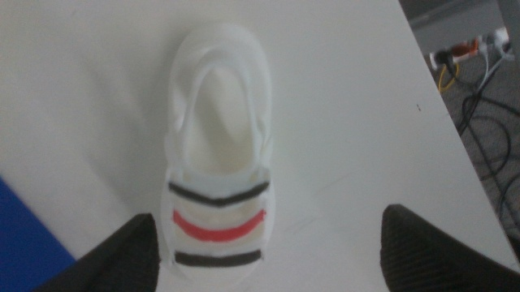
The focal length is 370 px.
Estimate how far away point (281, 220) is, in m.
0.204
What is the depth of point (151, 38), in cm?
17.7
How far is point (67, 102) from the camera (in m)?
0.182
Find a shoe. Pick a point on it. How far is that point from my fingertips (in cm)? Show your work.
Where the fingertips would meet: at (272, 241), depth ~ 11.9 cm
Shoe: at (218, 154), depth ~ 18.4 cm
Ahead = object depth - fingertip depth = 18.4 - 11.9 = 6.5 cm
Right of the fingertips ~ -2.5 cm
Down from the fingertips ~ -2.7 cm
Total distance = sqrt(ahead**2 + right**2 + down**2) = sqrt(6.5**2 + (-2.5)**2 + (-2.7)**2) = 7.5 cm
